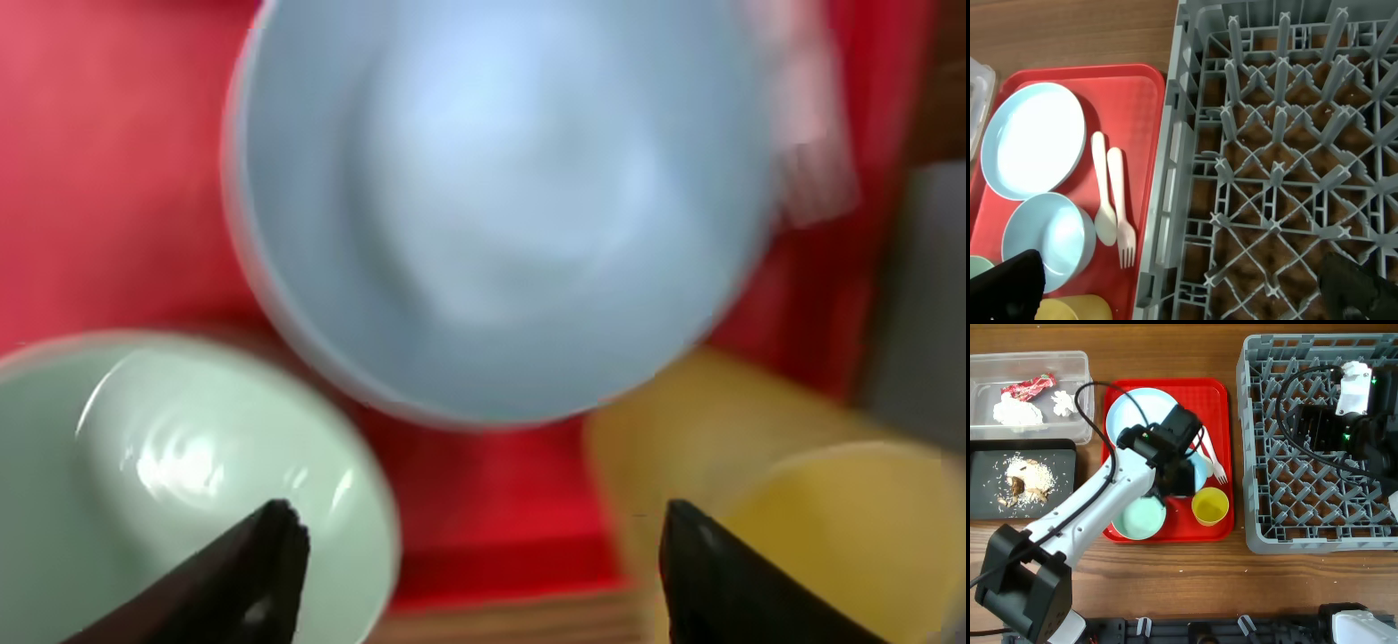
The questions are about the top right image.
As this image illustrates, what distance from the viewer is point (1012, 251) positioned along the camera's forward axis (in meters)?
0.369

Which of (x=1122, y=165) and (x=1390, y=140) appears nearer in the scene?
(x=1390, y=140)

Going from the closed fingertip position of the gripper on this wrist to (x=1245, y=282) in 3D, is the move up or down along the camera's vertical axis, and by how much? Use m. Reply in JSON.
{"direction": "down", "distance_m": 0.100}

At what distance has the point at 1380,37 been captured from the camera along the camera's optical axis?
32.0cm

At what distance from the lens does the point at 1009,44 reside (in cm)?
52.1

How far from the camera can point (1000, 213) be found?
427 millimetres

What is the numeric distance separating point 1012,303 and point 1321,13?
412mm

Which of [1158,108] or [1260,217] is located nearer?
[1260,217]

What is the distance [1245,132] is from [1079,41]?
32.4 centimetres

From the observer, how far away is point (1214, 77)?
0.385 metres

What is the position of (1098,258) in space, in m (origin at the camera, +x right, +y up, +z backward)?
(-0.110, -0.127, -0.367)

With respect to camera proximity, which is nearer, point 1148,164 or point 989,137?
point 1148,164

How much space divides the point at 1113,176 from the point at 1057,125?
0.448 ft

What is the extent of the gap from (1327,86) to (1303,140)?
65mm

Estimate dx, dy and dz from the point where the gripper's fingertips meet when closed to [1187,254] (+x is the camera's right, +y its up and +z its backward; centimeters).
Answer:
(0.5, -7.6, -24.2)

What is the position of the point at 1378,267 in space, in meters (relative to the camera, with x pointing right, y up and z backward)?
(0.194, -0.108, -0.287)

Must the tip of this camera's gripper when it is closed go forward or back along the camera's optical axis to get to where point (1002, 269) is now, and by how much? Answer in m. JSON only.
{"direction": "back", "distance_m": 0.020}

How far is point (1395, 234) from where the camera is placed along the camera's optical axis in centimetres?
28.1

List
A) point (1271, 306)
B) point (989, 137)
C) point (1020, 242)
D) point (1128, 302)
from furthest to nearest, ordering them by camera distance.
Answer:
point (989, 137), point (1020, 242), point (1128, 302), point (1271, 306)

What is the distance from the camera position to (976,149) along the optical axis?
47.4 centimetres

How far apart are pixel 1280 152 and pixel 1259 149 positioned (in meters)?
0.024

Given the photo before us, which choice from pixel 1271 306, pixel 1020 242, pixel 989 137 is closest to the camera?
pixel 1271 306

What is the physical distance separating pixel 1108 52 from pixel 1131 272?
13.08 inches

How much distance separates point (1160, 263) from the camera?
28.3 centimetres

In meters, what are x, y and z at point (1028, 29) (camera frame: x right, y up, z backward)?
(-0.284, 0.238, -0.520)

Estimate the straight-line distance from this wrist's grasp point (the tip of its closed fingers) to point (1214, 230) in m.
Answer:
0.243

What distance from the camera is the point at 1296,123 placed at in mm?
339
